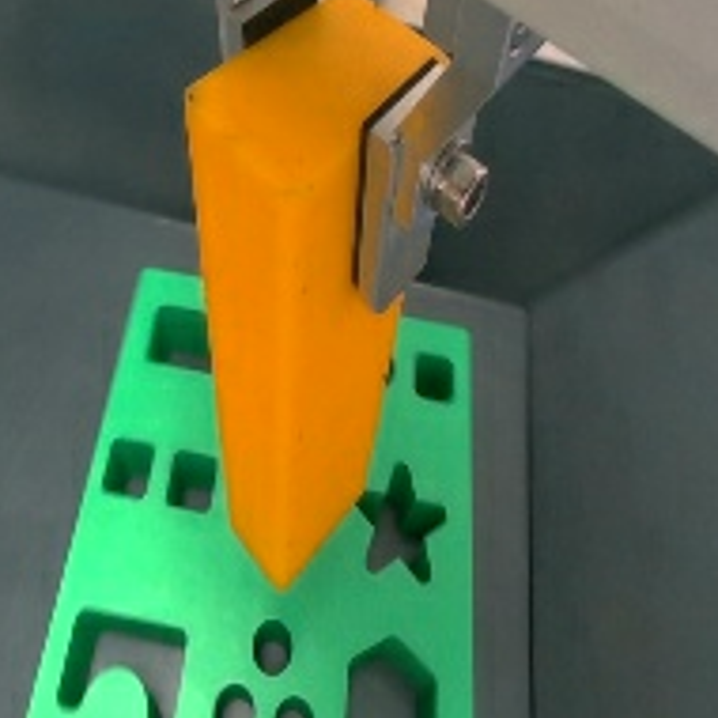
The spot at (100, 651) and the spot at (485, 289): which is further from the camera?
The spot at (485, 289).

The spot at (504, 338) from the spot at (557, 251), distance? Measure in centimeters. Roughly is fine.
6 cm.

How far back from the lens is the spot at (345, 428)? Measure in centimeters. Roughly is fine.
19 cm.

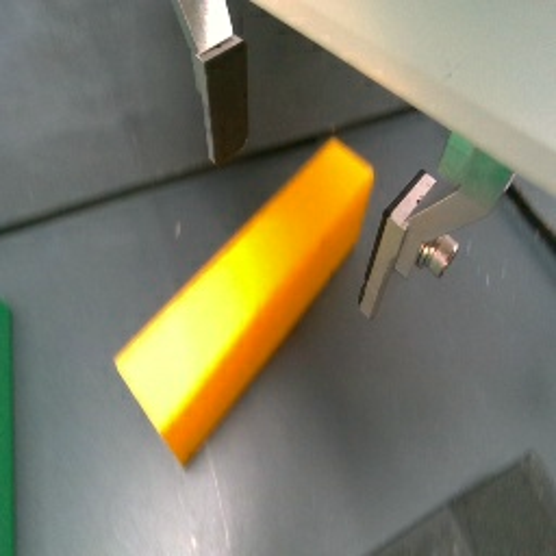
The spot at (183, 531) and the spot at (502, 426): which is further from the camera?
The spot at (502, 426).

The spot at (190, 394) from the spot at (502, 426), distance? Measure in centimeters. Roughly is fine.
17 cm.

How far back from the lens is the spot at (355, 237)? Measure in centimeters. Roughly is fine.
22 cm.

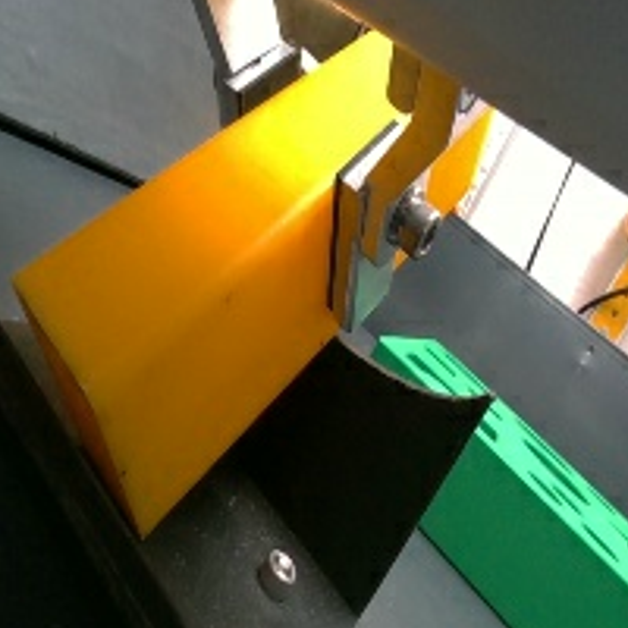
The spot at (394, 453) and the spot at (117, 108): which is further from the camera?
The spot at (117, 108).

The spot at (117, 108) from the spot at (475, 215), distance? Measure in centimeters. Roughly is fine.
48 cm.

How far back from the lens is the spot at (108, 186)? Measure in centimeters. Roughly is fine.
35 cm.

